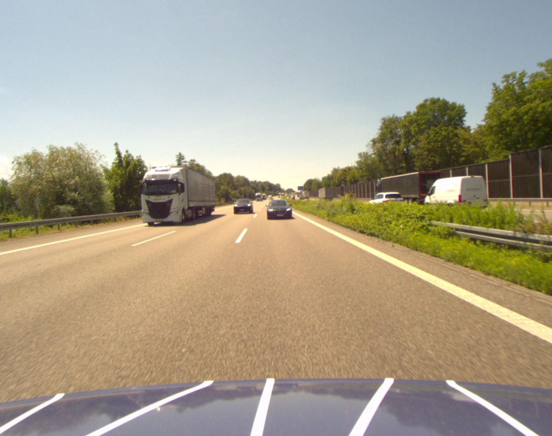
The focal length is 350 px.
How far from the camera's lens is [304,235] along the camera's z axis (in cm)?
1520

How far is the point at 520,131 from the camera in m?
37.7

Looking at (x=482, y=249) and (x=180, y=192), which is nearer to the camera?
(x=482, y=249)

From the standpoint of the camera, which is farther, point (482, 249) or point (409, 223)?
point (409, 223)

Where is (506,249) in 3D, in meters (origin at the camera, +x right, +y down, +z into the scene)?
(4.96, 0.67, 7.71)

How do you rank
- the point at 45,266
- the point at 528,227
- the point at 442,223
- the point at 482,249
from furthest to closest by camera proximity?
the point at 442,223, the point at 45,266, the point at 482,249, the point at 528,227

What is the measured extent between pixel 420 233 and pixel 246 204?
2821 centimetres

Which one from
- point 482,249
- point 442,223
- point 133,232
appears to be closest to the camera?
point 482,249

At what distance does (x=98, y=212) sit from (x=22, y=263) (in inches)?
866

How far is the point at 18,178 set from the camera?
26.4m

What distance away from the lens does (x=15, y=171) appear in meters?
26.4

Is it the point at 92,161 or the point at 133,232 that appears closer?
the point at 133,232

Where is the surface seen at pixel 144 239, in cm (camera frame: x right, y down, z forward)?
(-579, 92, 1527)

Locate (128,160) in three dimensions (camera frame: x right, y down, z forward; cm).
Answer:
(-1695, -658, 3931)

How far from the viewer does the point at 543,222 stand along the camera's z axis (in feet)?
25.6

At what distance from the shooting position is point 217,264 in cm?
905

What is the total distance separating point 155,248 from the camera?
40.7 feet

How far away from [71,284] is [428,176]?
36.3 meters

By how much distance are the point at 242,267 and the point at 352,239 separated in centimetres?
602

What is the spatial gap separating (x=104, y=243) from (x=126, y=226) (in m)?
10.3

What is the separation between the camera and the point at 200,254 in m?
10.7

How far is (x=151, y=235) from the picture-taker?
1716 centimetres

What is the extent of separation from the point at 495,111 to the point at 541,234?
36.4 metres
